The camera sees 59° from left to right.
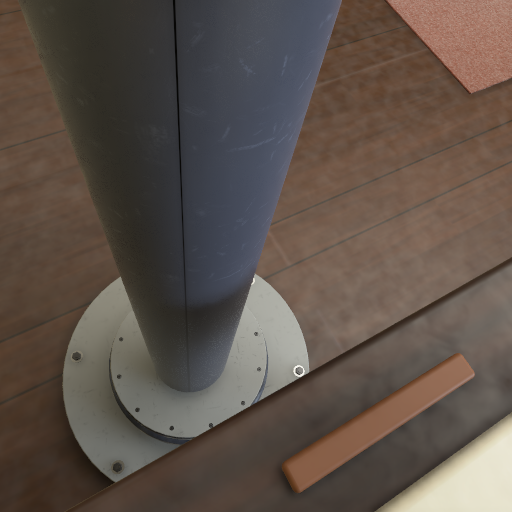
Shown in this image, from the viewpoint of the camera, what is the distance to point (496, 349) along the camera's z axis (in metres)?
0.372

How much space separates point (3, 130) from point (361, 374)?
127.5 centimetres

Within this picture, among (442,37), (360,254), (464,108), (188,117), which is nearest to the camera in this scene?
(188,117)

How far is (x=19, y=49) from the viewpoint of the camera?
138.4 centimetres

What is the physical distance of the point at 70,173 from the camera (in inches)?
48.01

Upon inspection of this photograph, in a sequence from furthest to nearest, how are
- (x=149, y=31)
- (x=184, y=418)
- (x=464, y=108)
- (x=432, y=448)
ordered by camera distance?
1. (x=464, y=108)
2. (x=184, y=418)
3. (x=432, y=448)
4. (x=149, y=31)

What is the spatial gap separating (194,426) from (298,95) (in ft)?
2.518

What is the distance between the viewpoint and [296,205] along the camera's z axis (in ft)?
4.162

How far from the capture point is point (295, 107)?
22.6 cm

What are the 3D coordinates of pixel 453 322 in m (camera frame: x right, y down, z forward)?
(0.166, 0.056, 0.377)

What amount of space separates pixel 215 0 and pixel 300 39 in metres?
0.046

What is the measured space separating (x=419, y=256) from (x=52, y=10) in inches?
47.65

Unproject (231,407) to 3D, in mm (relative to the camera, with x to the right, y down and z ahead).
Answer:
(-48, 297, 880)

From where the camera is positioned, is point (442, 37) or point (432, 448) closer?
point (432, 448)

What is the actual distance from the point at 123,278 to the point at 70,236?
792 millimetres

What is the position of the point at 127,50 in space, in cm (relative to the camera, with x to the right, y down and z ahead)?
(-4.7, -7.5, 16.4)

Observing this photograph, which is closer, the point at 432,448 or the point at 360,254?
the point at 432,448

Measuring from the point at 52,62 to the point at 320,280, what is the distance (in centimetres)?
102.7

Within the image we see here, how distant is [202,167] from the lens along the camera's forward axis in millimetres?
227

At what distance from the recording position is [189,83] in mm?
177

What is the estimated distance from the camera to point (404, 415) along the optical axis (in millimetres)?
331

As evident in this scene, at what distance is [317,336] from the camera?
3.645 feet

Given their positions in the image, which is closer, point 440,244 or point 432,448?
point 432,448
